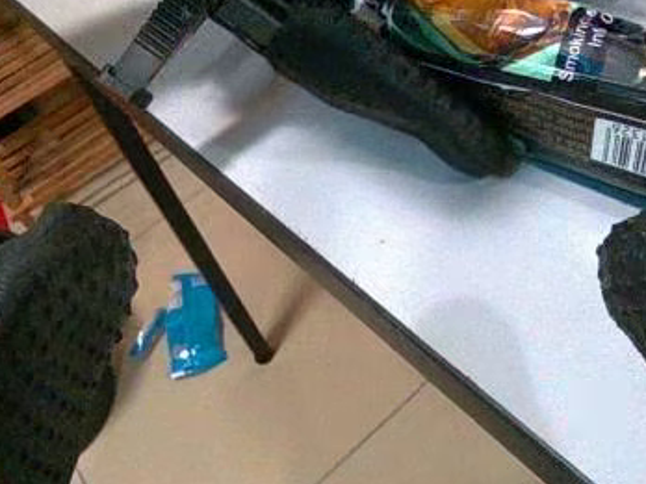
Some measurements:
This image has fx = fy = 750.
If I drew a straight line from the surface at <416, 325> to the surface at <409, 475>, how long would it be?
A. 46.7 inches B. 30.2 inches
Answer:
B
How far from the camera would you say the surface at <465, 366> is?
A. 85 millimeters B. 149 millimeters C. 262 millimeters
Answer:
B
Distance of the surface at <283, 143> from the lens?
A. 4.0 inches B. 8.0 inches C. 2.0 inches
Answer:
B
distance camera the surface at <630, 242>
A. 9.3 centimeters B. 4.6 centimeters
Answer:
A
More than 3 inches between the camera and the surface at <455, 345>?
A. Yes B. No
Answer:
A
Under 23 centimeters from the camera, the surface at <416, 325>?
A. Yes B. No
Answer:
A
